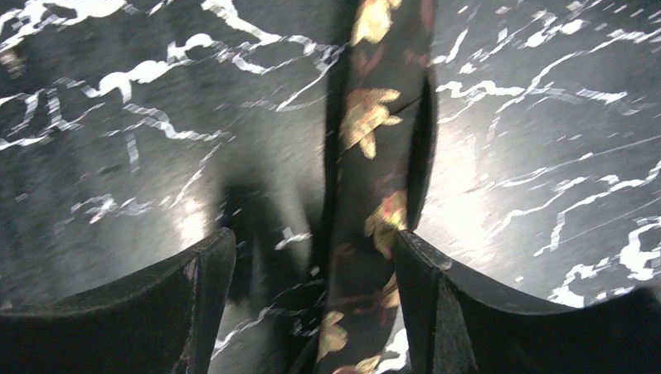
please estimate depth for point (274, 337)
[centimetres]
18 cm
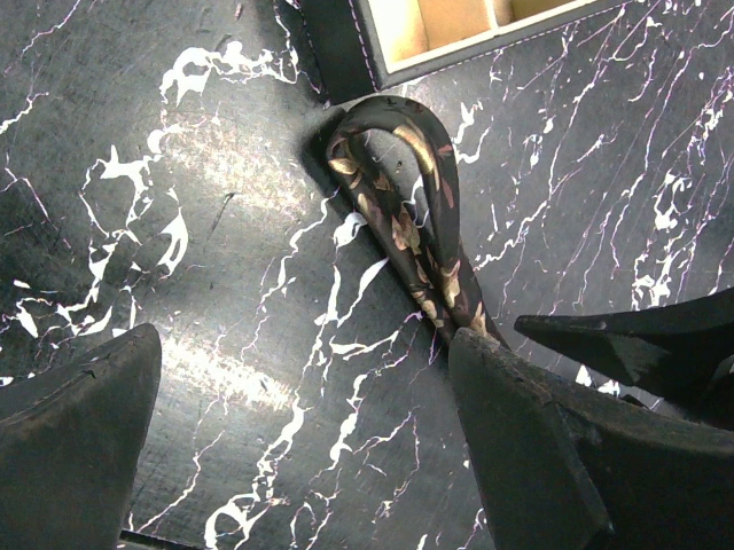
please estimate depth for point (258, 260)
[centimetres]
24 cm
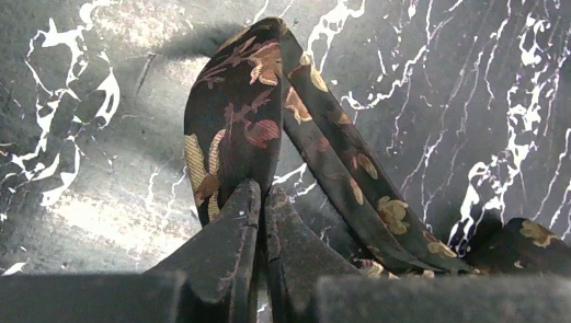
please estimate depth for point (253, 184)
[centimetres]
14 cm
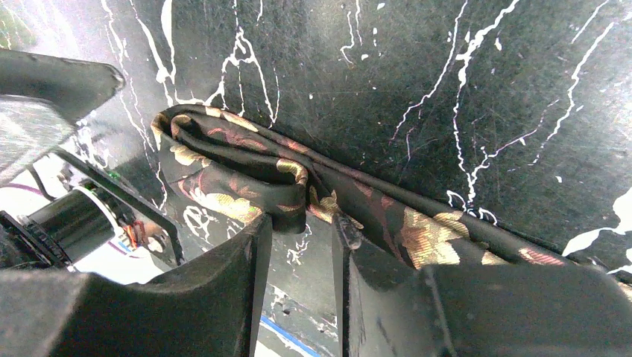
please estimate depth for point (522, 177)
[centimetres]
11 cm
